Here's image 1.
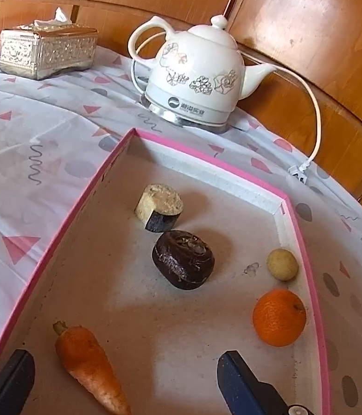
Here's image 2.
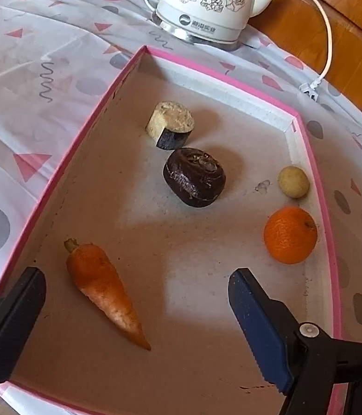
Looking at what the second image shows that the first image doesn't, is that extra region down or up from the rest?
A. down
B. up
A.
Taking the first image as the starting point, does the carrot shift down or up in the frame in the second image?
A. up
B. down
A.
